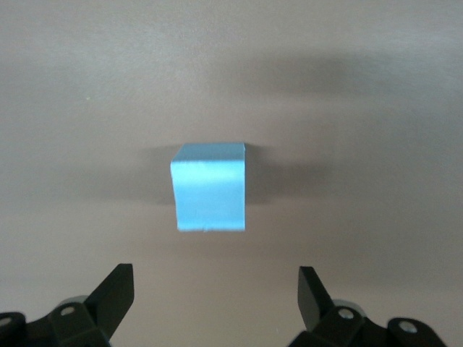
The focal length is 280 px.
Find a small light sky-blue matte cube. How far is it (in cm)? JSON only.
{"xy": [206, 170], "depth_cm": 22.1}
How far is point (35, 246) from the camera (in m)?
0.318
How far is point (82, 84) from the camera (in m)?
0.252
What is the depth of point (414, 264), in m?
0.315
